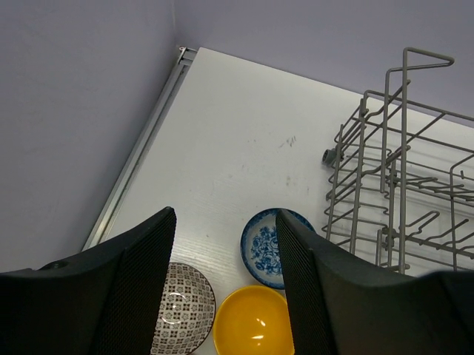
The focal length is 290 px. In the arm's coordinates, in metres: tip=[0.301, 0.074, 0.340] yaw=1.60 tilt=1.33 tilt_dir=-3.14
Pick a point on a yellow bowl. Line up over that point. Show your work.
Yellow bowl: pixel (252, 318)
Going straight down, the gripper lands at: (208, 283)
Error right in the picture ≈ 0.065 m
Error up in the picture ≈ -0.048 m
Picture right, in the arm's axes = (cos(yaw), sin(yaw)) = (cos(1.60), sin(1.60)) = (-0.029, 1.000)
Picture up, in the arm's axes = (-sin(yaw), cos(yaw)) = (-1.000, -0.029)
Move = error right × picture right + error up × picture up = 0.065 × (-0.029, 1.000) + (-0.048) × (-1.000, -0.029) = (0.046, 0.066) m
Target = tip + move = (0.301, 0.074) + (0.046, 0.066) = (0.347, 0.140) m
Distance to move = √(0.046² + 0.066²) = 0.080 m
Lined up before the move (within 0.02 m)? 0.080 ≥ 0.02, so no
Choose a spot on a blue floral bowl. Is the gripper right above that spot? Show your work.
Blue floral bowl: pixel (259, 243)
Going straight down, the gripper lands at: (208, 283)
Error right in the picture ≈ 0.078 m
Error up in the picture ≈ 0.062 m
Picture right, in the arm's axes = (cos(yaw), sin(yaw)) = (cos(1.60), sin(1.60)) = (-0.029, 1.000)
Picture up, in the arm's axes = (-sin(yaw), cos(yaw)) = (-1.000, -0.029)
Move = error right × picture right + error up × picture up = 0.078 × (-0.029, 1.000) + 0.062 × (-1.000, -0.029) = (-0.064, 0.076) m
Target = tip + move = (0.301, 0.074) + (-0.064, 0.076) = (0.237, 0.150) m
Distance to move = √((-0.064)² + 0.076²) = 0.099 m
Lined up (within 0.02 m)? 0.099 ≥ 0.02, so no
